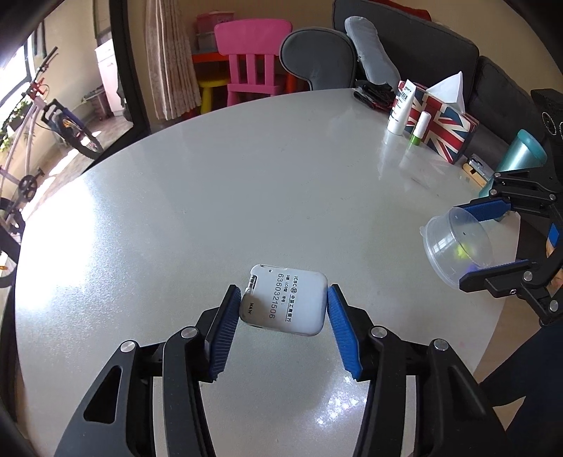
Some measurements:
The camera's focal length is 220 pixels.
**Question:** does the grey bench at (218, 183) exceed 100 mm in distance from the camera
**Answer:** Yep.

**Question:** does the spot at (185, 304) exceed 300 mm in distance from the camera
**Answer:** Nope.

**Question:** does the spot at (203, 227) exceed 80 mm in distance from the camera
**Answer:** Yep.

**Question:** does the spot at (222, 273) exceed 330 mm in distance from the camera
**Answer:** Nope.

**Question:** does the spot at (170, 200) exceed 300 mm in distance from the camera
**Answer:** Nope.

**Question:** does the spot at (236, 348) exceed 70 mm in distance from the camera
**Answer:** Yep.

